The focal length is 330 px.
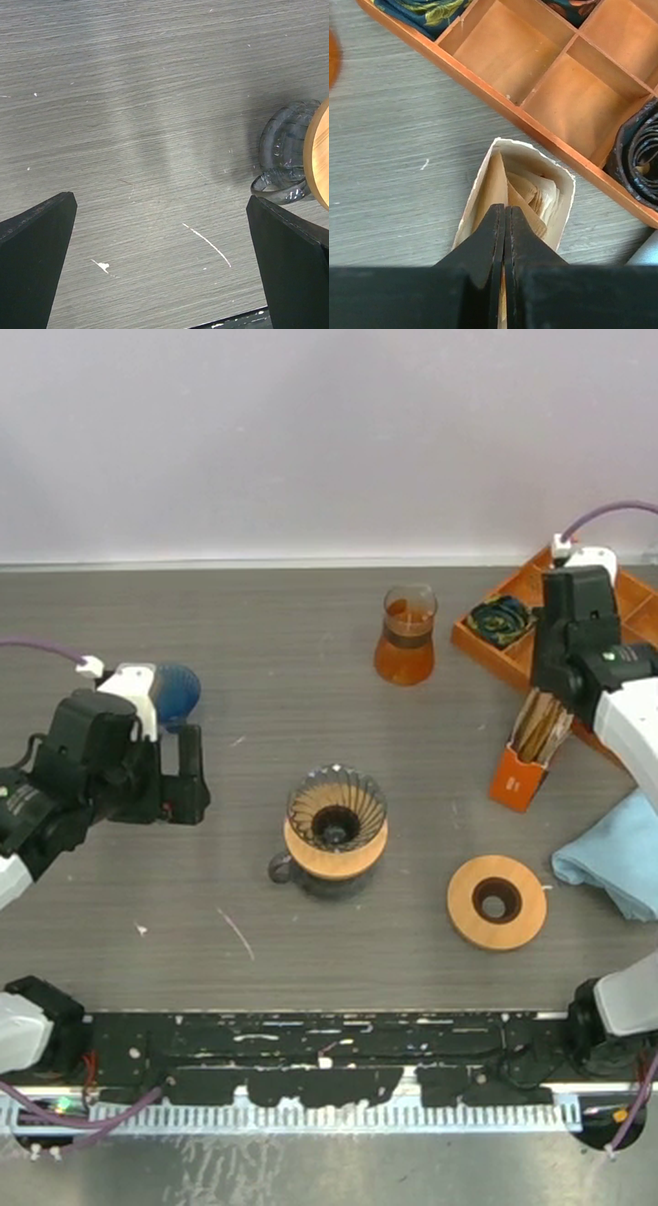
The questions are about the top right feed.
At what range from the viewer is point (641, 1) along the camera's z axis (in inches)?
12.55

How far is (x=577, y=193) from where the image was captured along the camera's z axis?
0.325 meters

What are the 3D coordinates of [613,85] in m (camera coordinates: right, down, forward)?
(0.117, -0.076, 0.317)

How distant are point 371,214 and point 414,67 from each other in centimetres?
14.5

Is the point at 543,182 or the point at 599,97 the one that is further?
the point at 599,97

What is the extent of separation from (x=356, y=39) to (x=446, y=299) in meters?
0.335

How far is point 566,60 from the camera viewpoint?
32.4cm

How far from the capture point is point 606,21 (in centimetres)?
32.7

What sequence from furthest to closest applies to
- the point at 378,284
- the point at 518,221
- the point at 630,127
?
the point at 630,127 > the point at 518,221 > the point at 378,284

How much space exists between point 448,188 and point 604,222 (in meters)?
0.159

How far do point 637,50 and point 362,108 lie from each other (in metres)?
0.275

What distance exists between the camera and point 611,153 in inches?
10.16

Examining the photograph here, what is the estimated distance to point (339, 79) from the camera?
317mm

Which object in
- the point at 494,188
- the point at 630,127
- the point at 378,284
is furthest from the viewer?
the point at 630,127

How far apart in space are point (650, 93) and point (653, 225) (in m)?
0.122

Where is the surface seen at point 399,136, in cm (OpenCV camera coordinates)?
(-8.7, -2.7, 31.8)

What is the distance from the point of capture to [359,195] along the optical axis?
315 millimetres

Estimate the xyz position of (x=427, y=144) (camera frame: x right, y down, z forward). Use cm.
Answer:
(-6.2, -1.9, 31.9)

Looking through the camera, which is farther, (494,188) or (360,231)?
(360,231)

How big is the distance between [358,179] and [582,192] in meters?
0.215

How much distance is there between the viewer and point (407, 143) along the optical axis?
1.045 ft

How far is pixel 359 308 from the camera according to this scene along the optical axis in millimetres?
32

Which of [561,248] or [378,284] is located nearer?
[378,284]
